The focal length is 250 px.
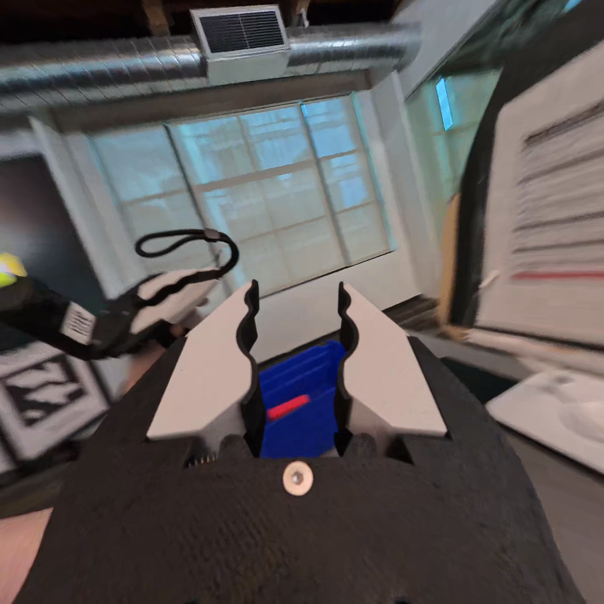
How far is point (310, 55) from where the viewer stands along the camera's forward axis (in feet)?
7.320

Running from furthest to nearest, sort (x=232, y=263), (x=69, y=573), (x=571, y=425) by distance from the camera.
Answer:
1. (x=571, y=425)
2. (x=232, y=263)
3. (x=69, y=573)

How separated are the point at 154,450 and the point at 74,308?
0.293 m

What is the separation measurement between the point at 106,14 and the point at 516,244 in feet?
11.080

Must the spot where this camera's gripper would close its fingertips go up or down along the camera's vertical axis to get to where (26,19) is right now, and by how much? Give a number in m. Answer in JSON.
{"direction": "up", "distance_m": 2.117}

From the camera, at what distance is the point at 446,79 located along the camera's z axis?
355.3 cm

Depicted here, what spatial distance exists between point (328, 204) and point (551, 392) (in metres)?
3.119

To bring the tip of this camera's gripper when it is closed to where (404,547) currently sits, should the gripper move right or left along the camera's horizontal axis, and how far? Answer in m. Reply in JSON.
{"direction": "right", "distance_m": 0.018}

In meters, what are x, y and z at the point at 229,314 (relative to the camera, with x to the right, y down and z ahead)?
(-0.030, 0.005, 0.104)

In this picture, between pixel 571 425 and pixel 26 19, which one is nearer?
pixel 571 425

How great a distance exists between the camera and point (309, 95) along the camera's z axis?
2.961 meters

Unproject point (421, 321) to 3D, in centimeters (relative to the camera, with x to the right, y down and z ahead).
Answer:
(131.9, 21.3, 279.3)

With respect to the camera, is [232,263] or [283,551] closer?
[283,551]

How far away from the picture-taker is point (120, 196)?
2.547 m

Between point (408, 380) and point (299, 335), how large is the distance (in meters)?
3.054

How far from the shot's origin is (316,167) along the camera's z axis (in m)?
3.123

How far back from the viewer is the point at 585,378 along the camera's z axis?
387 millimetres

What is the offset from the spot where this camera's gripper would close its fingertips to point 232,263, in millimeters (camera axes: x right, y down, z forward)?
(-68, -26, 99)

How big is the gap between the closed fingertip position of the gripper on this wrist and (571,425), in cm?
43.2

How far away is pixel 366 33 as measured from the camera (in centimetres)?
233.2

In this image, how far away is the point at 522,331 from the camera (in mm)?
305

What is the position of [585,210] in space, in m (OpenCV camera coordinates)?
(0.285, -0.092, 0.255)

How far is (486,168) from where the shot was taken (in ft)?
1.161

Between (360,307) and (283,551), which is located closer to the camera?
(283,551)

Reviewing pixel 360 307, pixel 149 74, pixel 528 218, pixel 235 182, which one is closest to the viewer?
pixel 360 307

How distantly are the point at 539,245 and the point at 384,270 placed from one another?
3245 mm

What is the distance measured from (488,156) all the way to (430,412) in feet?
1.410
